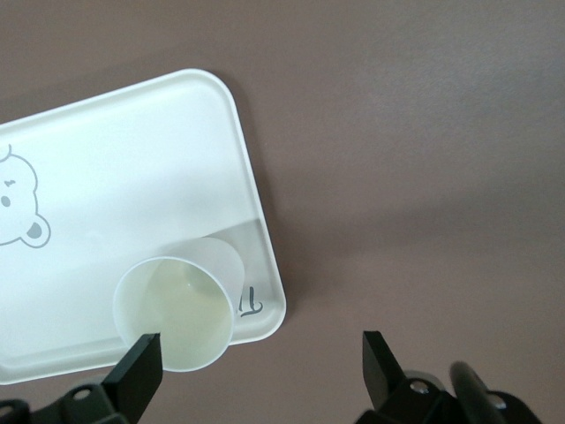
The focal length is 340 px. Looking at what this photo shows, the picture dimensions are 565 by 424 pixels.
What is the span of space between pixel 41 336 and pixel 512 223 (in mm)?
422

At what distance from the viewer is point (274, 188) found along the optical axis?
272 mm

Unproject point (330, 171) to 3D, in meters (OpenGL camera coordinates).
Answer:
(0.036, 0.032, -0.266)

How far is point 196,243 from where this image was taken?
0.264 metres

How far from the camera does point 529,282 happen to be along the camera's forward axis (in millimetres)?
266

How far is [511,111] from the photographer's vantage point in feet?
0.805

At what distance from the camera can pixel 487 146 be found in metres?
0.251

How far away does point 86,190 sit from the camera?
0.939 ft

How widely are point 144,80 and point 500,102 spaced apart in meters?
0.268

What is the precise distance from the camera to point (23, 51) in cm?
27.1

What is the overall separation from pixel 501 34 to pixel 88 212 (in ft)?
1.138

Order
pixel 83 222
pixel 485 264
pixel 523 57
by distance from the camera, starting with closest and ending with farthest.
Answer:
pixel 523 57 → pixel 485 264 → pixel 83 222

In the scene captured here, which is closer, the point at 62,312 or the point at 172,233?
the point at 172,233

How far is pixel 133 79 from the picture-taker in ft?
0.875

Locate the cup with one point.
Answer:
(177, 319)

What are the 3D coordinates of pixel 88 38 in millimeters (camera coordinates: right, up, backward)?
(-153, 136, -264)

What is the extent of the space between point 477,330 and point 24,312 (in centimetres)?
40.3

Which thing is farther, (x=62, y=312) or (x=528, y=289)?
(x=62, y=312)

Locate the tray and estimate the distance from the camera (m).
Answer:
(132, 177), 0.280 m
